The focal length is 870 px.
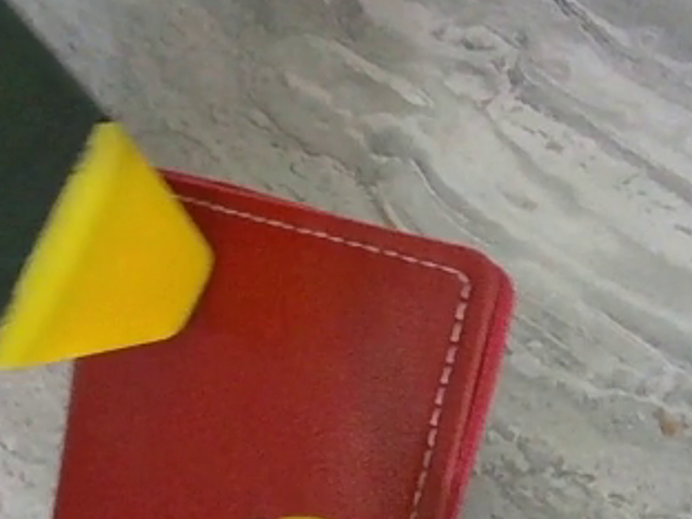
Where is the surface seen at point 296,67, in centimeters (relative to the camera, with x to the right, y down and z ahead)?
(-1.1, -4.3, 19.2)

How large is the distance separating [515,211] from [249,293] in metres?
0.061

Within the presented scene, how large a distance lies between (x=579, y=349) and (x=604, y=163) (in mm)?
35

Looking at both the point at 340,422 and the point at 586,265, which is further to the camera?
the point at 586,265

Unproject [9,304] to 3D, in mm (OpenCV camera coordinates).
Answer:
(-42, 6, 104)

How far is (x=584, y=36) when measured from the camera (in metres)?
0.172

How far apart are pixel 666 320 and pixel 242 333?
0.253ft

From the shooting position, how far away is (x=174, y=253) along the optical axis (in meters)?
0.127

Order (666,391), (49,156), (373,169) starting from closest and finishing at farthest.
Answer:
(49,156)
(666,391)
(373,169)

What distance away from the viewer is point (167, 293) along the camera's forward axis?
0.130 meters

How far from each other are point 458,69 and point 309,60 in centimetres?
3.3

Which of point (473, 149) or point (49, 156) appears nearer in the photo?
point (49, 156)

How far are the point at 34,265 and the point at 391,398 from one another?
5.2cm

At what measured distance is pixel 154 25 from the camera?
0.207 m

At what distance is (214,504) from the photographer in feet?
0.440

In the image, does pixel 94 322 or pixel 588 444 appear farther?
pixel 588 444

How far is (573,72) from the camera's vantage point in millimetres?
172

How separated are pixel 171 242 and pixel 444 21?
0.286 feet

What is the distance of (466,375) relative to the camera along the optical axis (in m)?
0.118

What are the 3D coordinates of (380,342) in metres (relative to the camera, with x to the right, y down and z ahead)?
(0.005, 0.012, 0.123)

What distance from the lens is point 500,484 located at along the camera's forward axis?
0.165 meters

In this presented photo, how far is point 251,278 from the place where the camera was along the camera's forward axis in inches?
5.36

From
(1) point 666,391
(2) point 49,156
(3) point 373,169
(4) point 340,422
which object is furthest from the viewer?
(3) point 373,169
